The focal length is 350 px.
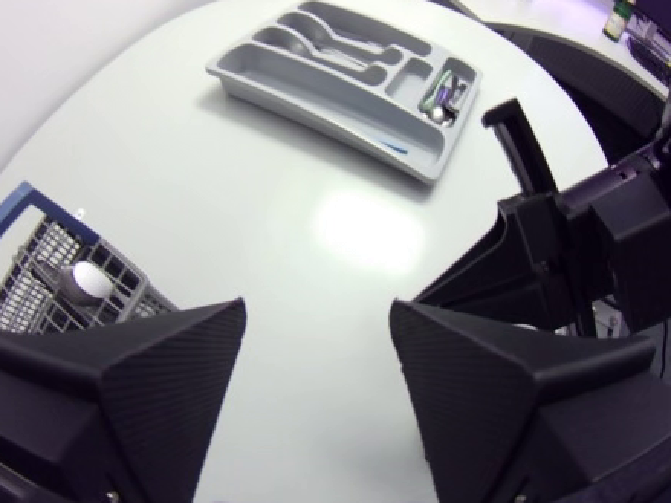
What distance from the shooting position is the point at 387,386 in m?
0.323

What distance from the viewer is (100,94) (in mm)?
472

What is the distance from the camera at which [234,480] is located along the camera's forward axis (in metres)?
0.272

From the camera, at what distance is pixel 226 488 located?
26.8 cm

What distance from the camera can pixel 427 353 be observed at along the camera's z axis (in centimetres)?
8.4

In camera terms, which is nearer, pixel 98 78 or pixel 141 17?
pixel 98 78

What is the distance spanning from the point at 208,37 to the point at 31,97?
37.1cm

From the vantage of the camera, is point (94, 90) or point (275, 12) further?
point (275, 12)

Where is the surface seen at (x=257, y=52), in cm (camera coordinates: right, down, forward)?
(-11.7, -30.2, 45.7)

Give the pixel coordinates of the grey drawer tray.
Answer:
(301, 95)

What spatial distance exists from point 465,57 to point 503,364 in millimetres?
679

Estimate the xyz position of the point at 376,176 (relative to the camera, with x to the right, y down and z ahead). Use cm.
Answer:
(5.2, -9.3, 42.4)

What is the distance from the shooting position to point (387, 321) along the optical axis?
13.76 inches

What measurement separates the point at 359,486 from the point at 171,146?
47.4 centimetres

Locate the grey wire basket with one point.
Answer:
(40,283)

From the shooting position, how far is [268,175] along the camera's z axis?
1.362ft

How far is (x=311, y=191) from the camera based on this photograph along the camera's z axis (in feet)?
1.340

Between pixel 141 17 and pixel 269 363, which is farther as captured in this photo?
pixel 141 17

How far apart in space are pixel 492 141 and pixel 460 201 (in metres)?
0.137
